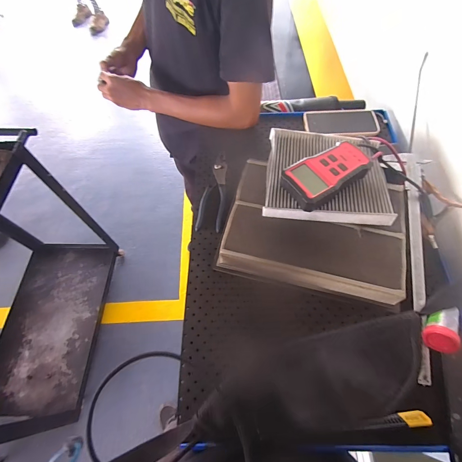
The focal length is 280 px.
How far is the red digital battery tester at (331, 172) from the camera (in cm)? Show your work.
Opposite edges: (291, 196), (360, 148)
Actual span across the view ≈ 14.4 cm
Span in pixels = √((360 - 291)² + (196 - 148)²) = 84 px
Depth = focal length · actual span / span in pixels = 280 · 14.4 / 84 = 48.0 cm
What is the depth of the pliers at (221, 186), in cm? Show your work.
Opposite edges: (218, 156), (201, 228)
Actual span across the view ≈ 15.7 cm
Span in pixels = √((218 - 201)² + (228 - 156)²) = 74 px
Depth = focal length · actual span / span in pixels = 280 · 15.7 / 74 = 59.4 cm
